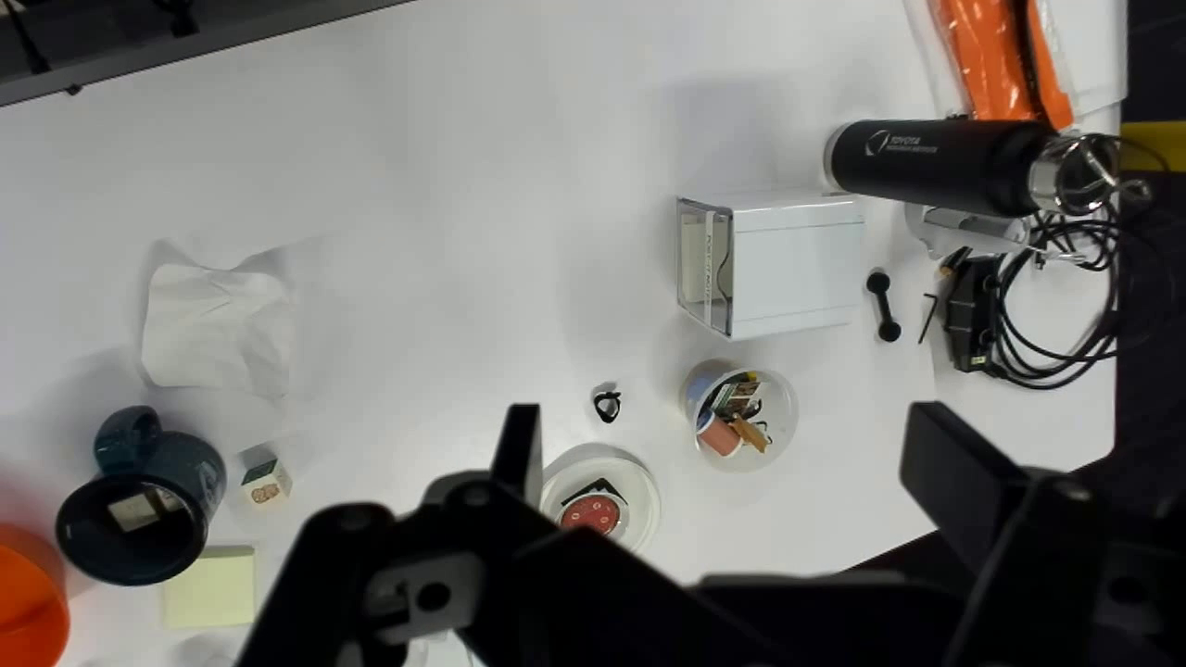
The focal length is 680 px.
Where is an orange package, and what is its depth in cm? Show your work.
Location: (990, 77)
Endpoints: (961, 76), (1049, 48)
Size in pixels = √((1049 − 961)² + (76 − 48)²) = 92 px
Real size ≈ 9.6 cm
Depth = focal length × real size ÷ size in pixels = 680 × 9.6 ÷ 92 = 71.0 cm
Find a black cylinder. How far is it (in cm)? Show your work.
Location: (940, 163)
Endpoints: (939, 206), (941, 120)
Size in pixels = √((941 − 939)² + (206 − 120)²) = 86 px
Real size ≈ 6.9 cm
Depth = focal length × real size ÷ size in pixels = 680 × 6.9 ÷ 86 = 54.6 cm
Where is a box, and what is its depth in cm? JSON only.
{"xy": [772, 271], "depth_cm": 56.6}
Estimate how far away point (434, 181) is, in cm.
61.6
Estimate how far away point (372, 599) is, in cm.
9.6
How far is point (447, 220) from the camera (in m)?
0.628
